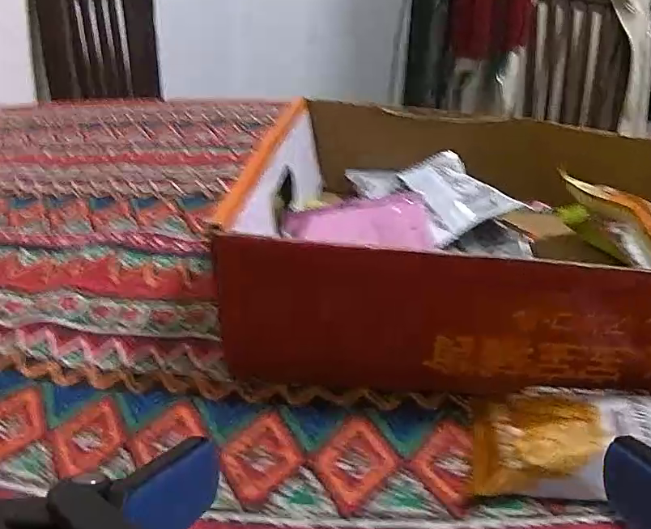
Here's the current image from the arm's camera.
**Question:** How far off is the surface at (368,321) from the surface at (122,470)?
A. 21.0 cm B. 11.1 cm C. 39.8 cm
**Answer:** B.

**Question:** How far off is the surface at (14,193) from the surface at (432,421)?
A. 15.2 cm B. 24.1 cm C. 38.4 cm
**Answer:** C.

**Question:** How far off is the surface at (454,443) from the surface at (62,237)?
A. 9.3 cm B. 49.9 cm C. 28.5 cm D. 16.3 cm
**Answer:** C.

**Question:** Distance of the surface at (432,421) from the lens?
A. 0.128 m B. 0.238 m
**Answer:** B.

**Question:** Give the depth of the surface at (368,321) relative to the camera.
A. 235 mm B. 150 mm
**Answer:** A.

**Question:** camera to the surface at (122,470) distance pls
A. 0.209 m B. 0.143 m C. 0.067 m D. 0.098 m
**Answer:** A.

